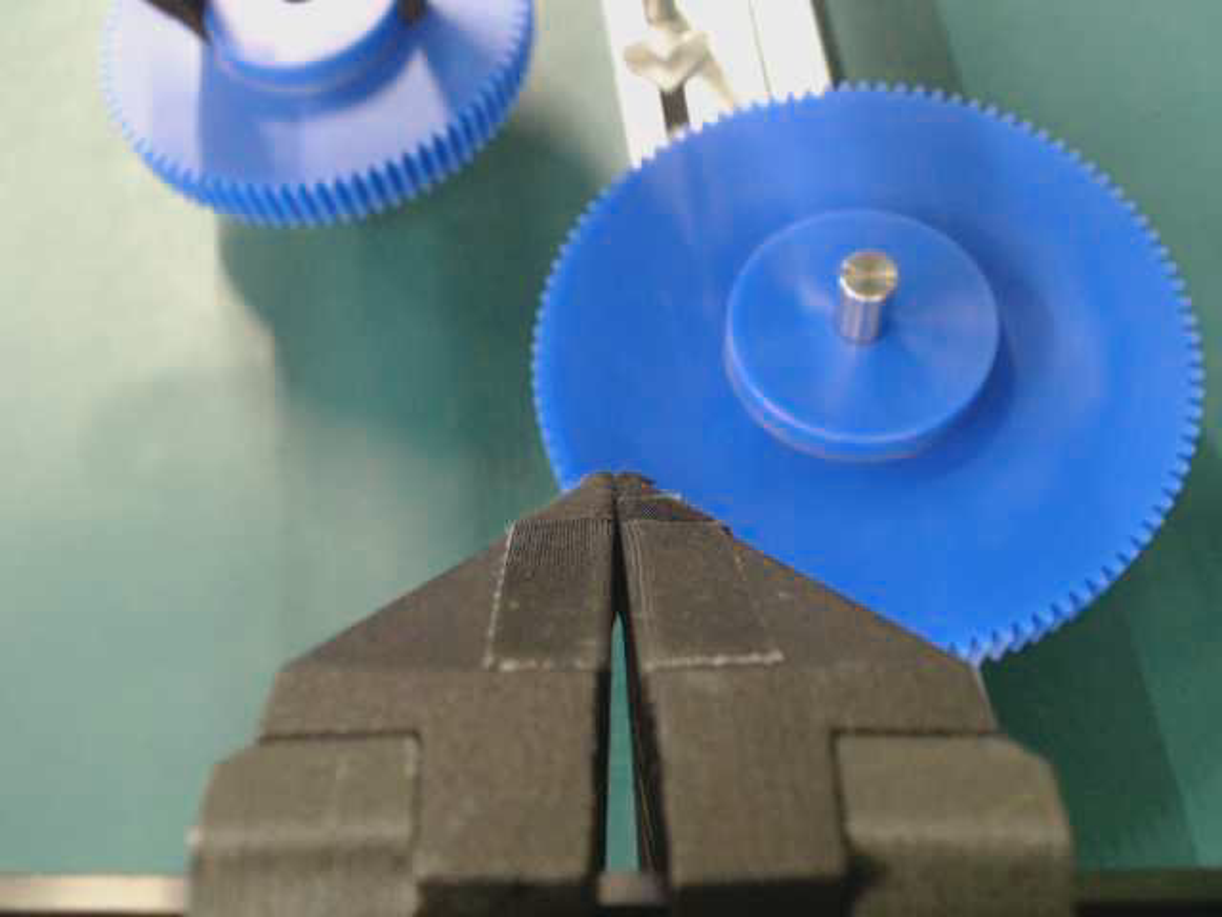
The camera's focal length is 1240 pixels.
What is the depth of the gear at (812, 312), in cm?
27.2
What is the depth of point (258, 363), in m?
0.342
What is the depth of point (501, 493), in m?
0.318
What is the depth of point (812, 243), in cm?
27.5
